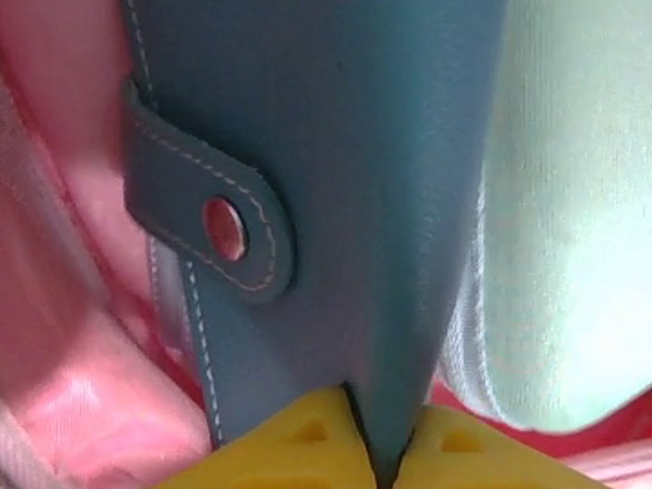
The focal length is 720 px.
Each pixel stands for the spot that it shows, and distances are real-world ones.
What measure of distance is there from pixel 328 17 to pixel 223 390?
7.7cm

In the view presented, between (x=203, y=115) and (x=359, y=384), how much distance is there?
0.141 ft

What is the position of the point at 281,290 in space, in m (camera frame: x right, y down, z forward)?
(-0.006, 0.006, 0.095)

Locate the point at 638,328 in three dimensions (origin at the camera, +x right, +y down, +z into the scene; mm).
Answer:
(58, 16, 131)

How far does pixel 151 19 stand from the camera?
4.09 inches

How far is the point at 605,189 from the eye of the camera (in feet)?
0.376

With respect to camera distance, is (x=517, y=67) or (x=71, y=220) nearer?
(x=517, y=67)

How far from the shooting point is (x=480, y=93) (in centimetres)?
6.8

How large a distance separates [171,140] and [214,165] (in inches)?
0.46

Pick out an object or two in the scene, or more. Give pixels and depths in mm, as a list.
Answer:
- pale green pouch (627, 105): 111 mm
- blue snap-strap wallet (337, 69): 71 mm

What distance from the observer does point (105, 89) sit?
126 millimetres

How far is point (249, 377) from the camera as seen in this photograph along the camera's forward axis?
11.7 cm

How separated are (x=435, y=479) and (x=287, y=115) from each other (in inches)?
1.67

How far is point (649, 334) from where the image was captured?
0.133m

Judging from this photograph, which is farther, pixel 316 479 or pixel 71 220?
pixel 71 220

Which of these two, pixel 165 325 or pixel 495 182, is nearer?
pixel 495 182

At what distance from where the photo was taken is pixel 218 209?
9.9 cm

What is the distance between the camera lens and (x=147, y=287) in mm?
145
